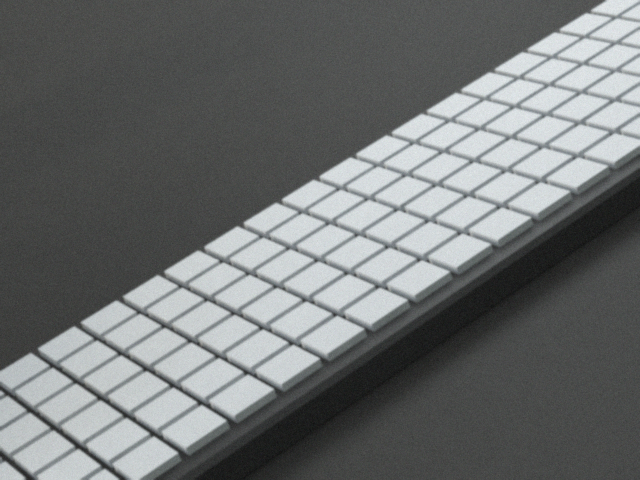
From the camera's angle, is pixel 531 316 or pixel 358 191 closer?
pixel 531 316

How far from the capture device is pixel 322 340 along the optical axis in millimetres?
553

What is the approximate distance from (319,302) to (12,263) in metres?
0.199

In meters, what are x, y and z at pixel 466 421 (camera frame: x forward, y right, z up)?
(0.518, 0.045, -0.056)

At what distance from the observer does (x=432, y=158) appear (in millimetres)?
649

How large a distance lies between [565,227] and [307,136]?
0.194 m

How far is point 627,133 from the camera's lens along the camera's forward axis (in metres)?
0.616

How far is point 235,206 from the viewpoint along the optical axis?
0.705 meters

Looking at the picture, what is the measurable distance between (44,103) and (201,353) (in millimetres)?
355

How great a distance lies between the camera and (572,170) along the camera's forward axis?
60.2 centimetres

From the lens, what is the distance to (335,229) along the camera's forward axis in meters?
0.620

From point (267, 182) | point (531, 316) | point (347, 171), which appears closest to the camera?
point (531, 316)

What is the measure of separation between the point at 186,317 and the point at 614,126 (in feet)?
0.572

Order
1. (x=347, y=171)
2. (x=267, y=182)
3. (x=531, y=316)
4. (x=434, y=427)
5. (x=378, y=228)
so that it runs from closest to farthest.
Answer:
(x=434, y=427)
(x=531, y=316)
(x=378, y=228)
(x=347, y=171)
(x=267, y=182)

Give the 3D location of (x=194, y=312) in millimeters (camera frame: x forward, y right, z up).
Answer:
(598, -45, -26)

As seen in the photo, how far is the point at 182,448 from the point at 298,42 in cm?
36.7

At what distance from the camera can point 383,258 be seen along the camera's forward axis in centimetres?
58.9

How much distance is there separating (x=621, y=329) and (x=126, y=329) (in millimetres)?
180

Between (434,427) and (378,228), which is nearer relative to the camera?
(434,427)

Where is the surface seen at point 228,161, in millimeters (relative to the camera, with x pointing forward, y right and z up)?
(749, -41, 35)

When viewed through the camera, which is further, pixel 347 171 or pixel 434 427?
pixel 347 171

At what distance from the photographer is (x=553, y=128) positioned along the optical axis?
0.637 metres

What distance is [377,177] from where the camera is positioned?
647 mm
